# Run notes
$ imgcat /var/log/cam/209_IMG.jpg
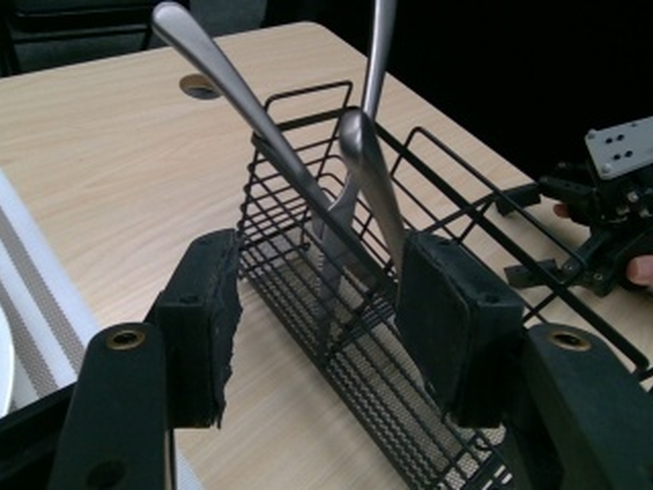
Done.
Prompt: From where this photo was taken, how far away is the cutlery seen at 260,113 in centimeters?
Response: ~22.4cm.

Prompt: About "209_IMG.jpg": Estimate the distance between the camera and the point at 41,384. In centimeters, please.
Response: ~24.4cm.

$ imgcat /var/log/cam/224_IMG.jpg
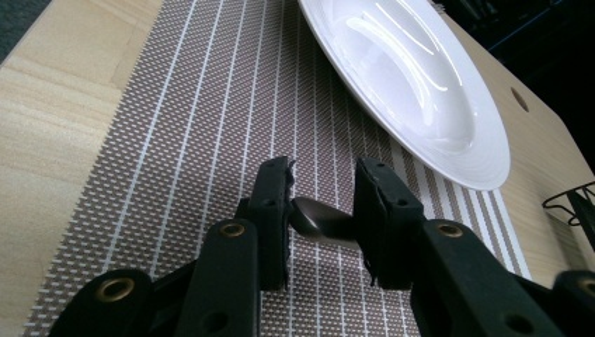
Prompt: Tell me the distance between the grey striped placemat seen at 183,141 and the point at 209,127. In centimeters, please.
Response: ~1.4cm.

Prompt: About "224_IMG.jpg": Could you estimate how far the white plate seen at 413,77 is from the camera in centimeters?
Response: ~25.8cm.

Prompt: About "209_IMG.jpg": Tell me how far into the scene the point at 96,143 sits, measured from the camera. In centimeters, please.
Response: ~37.4cm.

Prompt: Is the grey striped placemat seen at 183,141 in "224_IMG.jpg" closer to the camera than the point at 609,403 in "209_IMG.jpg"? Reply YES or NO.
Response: NO.

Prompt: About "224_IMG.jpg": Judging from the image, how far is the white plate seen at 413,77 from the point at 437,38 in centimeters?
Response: ~4.9cm.

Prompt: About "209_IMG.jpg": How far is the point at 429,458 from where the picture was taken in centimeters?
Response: ~28.1cm.

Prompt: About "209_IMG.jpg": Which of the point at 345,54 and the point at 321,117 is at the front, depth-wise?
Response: The point at 321,117.

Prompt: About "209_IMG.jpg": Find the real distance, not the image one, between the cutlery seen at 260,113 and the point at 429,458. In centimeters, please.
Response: ~22.9cm.

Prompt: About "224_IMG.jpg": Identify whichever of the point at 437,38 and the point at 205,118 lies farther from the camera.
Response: The point at 437,38.

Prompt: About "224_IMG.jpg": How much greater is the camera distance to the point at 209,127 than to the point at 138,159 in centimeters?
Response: ~2.3cm.

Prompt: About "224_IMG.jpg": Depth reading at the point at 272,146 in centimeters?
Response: ~14.3cm.

